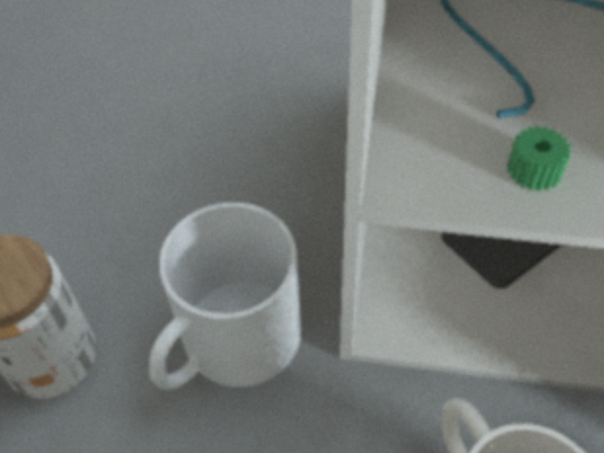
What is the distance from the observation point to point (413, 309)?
56.8 centimetres

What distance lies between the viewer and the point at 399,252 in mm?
597

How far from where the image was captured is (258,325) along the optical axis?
1.567 feet

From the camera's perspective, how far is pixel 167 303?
585 mm

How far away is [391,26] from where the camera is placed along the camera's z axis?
49.5 cm

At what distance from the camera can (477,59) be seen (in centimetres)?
47.4

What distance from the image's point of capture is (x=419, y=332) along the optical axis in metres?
0.557

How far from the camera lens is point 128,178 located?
658 mm
